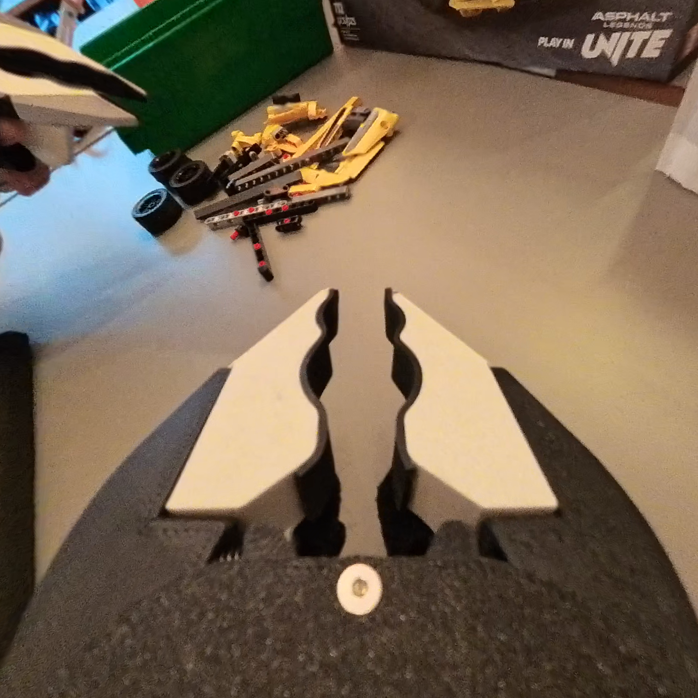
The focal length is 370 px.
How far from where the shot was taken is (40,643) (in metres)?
0.05

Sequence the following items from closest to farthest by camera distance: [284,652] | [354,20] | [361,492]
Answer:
[284,652], [361,492], [354,20]

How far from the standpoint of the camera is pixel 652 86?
249 millimetres

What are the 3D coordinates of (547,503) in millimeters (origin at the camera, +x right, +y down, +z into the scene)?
(34, 26, 63)

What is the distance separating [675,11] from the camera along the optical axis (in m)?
0.21

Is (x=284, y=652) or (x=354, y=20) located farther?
(x=354, y=20)

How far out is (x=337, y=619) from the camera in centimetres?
4.9

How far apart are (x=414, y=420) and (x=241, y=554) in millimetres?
40

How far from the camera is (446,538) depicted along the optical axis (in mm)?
59

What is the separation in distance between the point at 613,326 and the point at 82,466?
13.23 inches

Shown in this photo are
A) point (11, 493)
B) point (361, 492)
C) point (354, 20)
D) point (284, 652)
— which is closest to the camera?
point (284, 652)

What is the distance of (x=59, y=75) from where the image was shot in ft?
0.84

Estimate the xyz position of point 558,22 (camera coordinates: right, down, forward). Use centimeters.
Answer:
(16.1, -24.9, 26.4)

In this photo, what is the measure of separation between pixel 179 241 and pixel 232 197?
2.70 inches

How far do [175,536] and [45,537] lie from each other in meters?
0.26

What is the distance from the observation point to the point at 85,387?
0.997 feet

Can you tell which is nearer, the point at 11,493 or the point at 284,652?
the point at 284,652

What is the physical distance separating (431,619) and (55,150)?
352 mm

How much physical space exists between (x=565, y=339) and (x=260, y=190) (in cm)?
28.3

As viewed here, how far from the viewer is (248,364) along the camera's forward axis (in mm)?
98

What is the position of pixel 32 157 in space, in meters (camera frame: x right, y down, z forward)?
(-0.223, -0.137, 0.270)

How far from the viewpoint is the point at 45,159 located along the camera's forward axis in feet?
0.89

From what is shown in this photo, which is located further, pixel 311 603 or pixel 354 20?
pixel 354 20
